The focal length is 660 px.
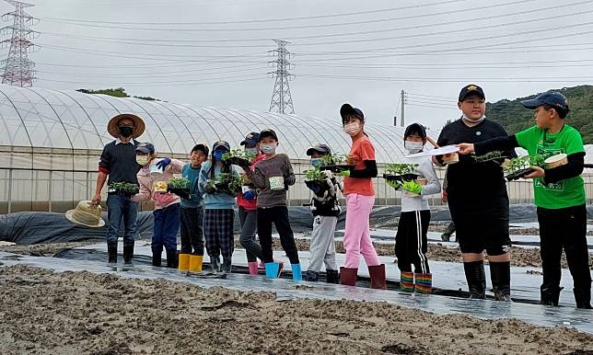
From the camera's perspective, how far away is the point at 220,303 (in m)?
3.59

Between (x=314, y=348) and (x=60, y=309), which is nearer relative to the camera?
(x=314, y=348)

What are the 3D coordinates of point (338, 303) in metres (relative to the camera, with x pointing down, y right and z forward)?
(0.67, 0.22, 3.51)

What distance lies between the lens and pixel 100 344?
8.95 feet

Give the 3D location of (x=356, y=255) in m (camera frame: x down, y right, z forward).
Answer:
(0.58, 0.45, 4.86)

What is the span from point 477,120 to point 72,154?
14722 millimetres

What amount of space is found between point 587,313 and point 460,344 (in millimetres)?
1229

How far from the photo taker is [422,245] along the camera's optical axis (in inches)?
180

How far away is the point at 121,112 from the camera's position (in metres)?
19.5

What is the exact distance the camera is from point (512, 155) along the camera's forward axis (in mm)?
4059

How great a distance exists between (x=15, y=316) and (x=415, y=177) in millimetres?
2790

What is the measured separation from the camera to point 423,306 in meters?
3.53

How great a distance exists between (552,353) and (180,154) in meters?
17.2

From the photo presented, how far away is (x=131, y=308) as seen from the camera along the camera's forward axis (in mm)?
3488

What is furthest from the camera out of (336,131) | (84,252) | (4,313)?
(336,131)

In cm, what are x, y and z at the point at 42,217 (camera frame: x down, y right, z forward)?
(74, -466, 1203)

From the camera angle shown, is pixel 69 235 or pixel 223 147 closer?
pixel 223 147

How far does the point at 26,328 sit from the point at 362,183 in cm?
267

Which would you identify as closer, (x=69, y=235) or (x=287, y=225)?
(x=287, y=225)

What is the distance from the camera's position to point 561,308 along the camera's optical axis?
11.8 ft

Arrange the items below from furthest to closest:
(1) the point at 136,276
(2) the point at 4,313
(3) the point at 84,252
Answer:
(3) the point at 84,252 → (1) the point at 136,276 → (2) the point at 4,313

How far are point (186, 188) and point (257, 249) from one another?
939mm

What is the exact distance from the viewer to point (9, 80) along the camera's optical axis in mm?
53188
